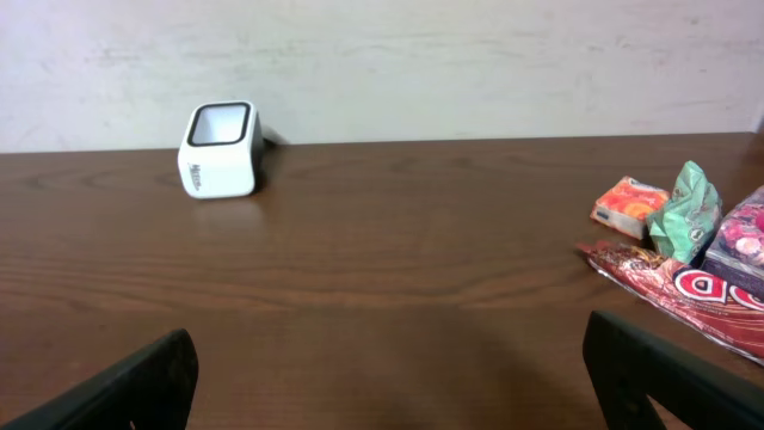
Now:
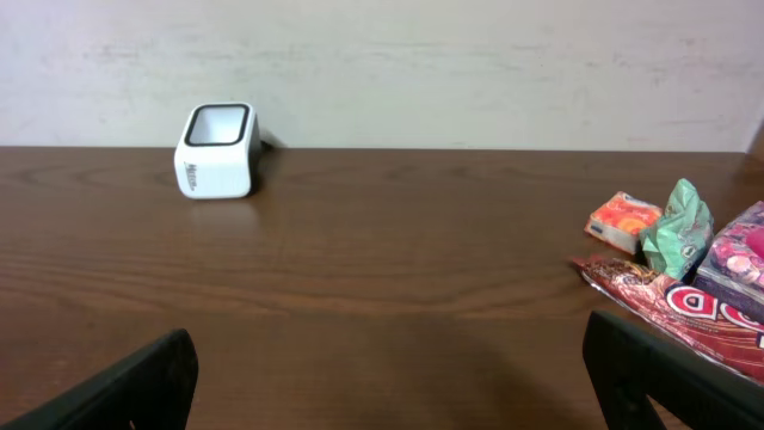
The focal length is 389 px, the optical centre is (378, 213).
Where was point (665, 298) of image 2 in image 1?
[673, 282]
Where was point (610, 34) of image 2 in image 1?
[612, 16]
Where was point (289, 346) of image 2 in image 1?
[297, 342]
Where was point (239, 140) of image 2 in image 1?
[241, 138]
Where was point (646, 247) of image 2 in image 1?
[653, 232]
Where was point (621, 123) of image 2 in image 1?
[626, 107]
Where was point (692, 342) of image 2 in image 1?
[702, 325]
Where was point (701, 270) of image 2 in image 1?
[710, 253]
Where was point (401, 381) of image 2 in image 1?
[409, 373]
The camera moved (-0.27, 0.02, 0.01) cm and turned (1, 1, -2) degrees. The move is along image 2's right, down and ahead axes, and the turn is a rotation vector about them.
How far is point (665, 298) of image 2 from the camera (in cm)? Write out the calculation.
Match in image 1: (673, 282)
Lens distortion: small
Corrected for the turn = (673, 282) rotated by (-1, -1, 2) degrees = (661, 298)
Disparity in x = 661 − 665 = -4 px, too small to triangulate
Estimated depth ≈ 30.7 cm
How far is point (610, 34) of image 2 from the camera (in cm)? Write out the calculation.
Match in image 1: (612, 16)
Lens distortion: small
Corrected for the turn = (612, 16) rotated by (-1, -1, 2) degrees = (607, 34)
Disparity in x = 607 − 610 = -3 px, too small to triangulate
Estimated depth ≈ 50.6 cm
